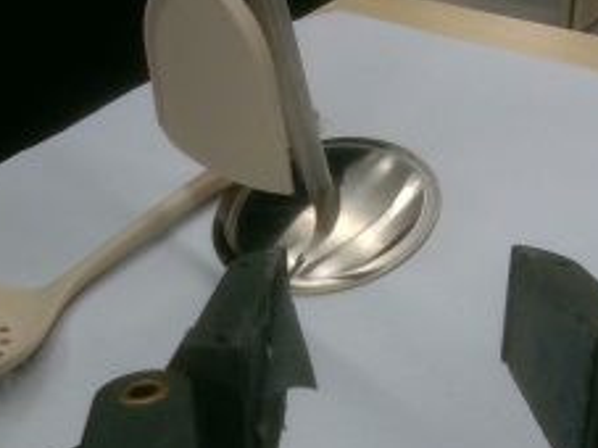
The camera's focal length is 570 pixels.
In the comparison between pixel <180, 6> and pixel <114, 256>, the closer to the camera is pixel <180, 6>.
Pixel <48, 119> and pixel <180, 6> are 828 millimetres apart.
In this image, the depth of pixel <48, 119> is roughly 1018 millimetres.
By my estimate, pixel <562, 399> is 76 millimetres from the camera.
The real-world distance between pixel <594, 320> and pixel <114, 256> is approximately 338 millimetres.
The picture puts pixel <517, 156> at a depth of 368 millimetres.
